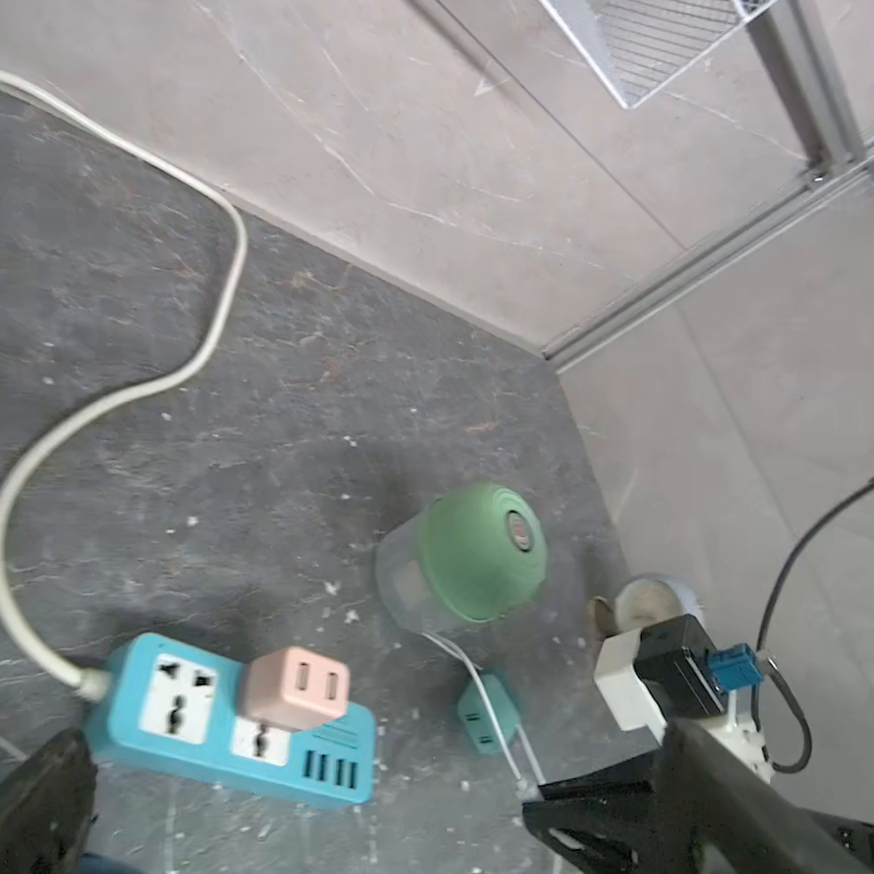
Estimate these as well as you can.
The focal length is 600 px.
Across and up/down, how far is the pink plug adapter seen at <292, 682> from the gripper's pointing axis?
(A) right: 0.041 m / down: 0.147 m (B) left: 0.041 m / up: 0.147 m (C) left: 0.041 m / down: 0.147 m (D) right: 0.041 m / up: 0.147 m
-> (C) left: 0.041 m / down: 0.147 m
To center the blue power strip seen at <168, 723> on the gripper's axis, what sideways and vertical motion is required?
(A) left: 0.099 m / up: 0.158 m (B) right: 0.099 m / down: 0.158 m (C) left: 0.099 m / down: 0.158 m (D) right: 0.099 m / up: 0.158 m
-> (C) left: 0.099 m / down: 0.158 m
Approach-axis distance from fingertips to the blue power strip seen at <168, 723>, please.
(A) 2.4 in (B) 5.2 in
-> (B) 5.2 in
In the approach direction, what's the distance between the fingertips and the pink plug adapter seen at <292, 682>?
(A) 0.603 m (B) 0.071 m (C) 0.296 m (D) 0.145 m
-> (D) 0.145 m
